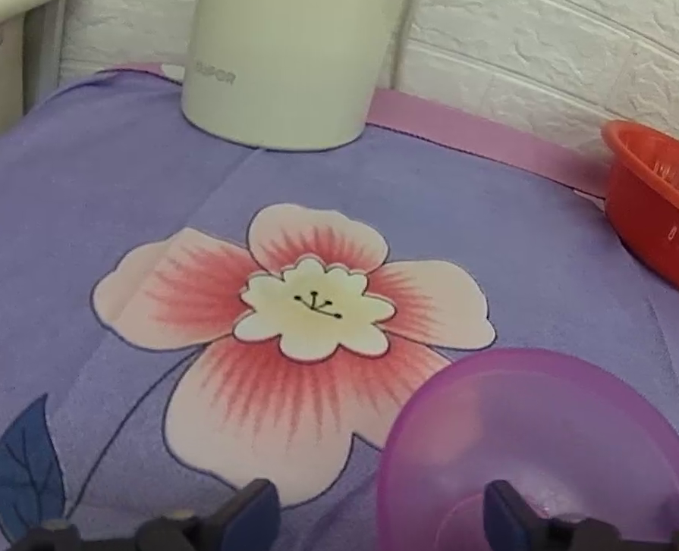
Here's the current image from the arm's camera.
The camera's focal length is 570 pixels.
Prompt: Which one is closer to the lens, the spot at pixel <372, 508> or the spot at pixel <12, 220>, in this image? Answer in a sentence.
Response: Of the two, the spot at pixel <372, 508> and the spot at pixel <12, 220>, the one nearest the camera is the spot at pixel <372, 508>.

Prompt: I want to know how far the spot at pixel <203, 112> is from the camera. Answer in a sentence.
Response: In camera coordinates, the spot at pixel <203, 112> has a depth of 13.5 inches.

Prompt: Camera distance of the spot at pixel <4, 471>? Answer in a sentence.
Response: By my estimate, the spot at pixel <4, 471> is 5.7 inches from the camera.

Prompt: What depth does the camera see the spot at pixel <605, 386> at? Answer in a sentence.
Response: The spot at pixel <605, 386> has a depth from the camera of 6.0 inches.

Prompt: From the camera's point of view, how much farther is the spot at pixel <562, 129> than the spot at pixel <336, 177>? Answer in a sentence.
Response: The spot at pixel <562, 129> is more remote from the camera than the spot at pixel <336, 177> by 4.9 inches.

Prompt: Give the 3D distance separating the spot at pixel <605, 386> and the spot at pixel <336, 177>. Answer in a sentence.
Response: distance from the spot at pixel <605, 386> to the spot at pixel <336, 177> is roughly 8.4 inches

Prompt: distance from the spot at pixel <4, 471> to the spot at pixel <372, 508>? Answer in a sentence.
Response: Between the spot at pixel <4, 471> and the spot at pixel <372, 508>, the distance is 4.6 inches.

